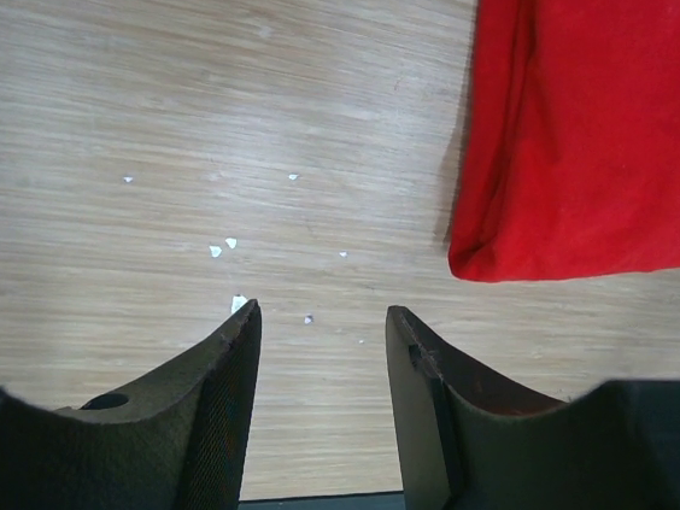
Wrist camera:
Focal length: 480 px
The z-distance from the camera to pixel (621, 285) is 35 cm.
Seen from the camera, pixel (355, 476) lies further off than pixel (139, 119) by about 21 cm.
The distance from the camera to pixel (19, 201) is 23 cm.
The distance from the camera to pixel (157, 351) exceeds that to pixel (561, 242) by 4 cm.
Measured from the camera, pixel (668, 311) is 38 cm away.
